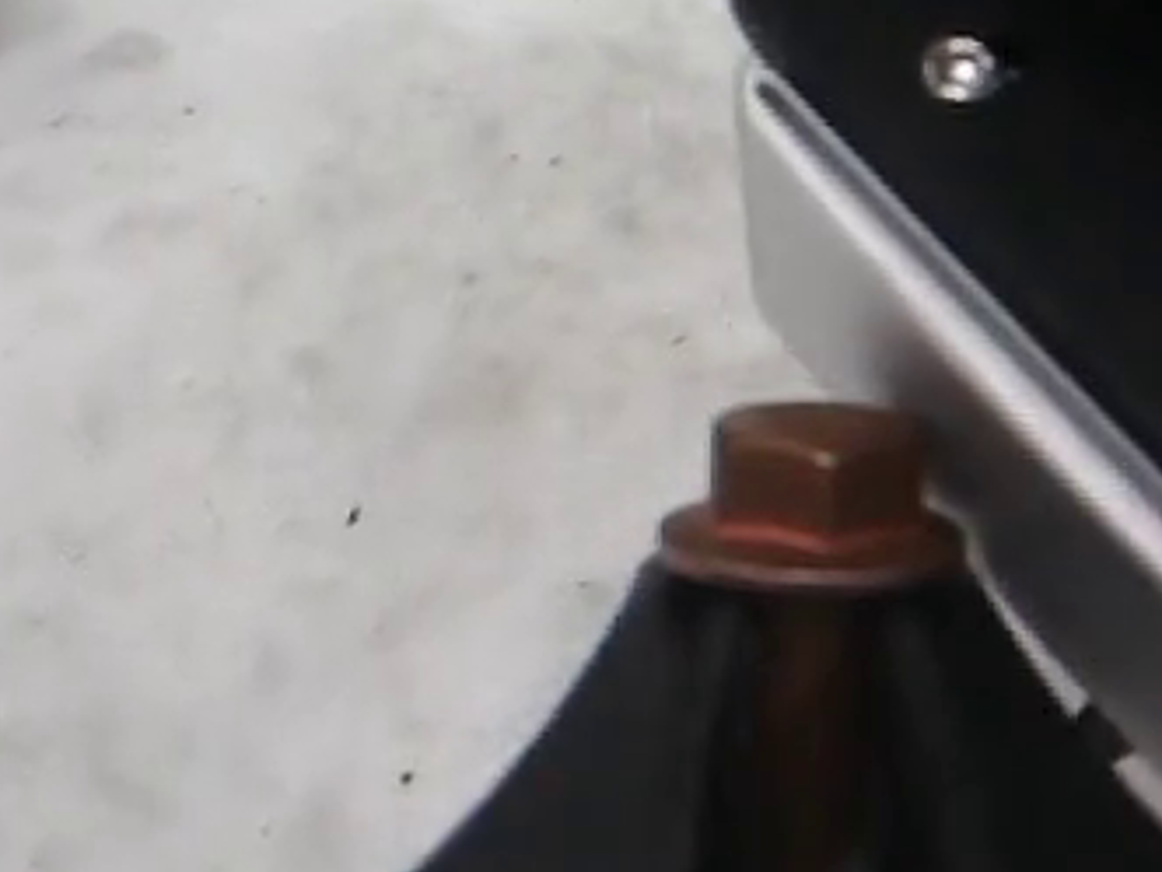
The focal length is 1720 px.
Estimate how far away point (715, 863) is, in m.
0.095
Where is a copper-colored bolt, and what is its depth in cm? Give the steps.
Position in the image: (806, 509)
Edge pixels: (808, 591), (815, 399)
Span in the image = √((815 − 808)² + (591 − 399)²) = 192 px
Actual span ≈ 1.3 cm
Depth = focal length × actual span ÷ span in the image = 1720 × 1.3 ÷ 192 = 11.6 cm
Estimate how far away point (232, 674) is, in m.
0.258
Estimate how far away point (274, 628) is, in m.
0.265
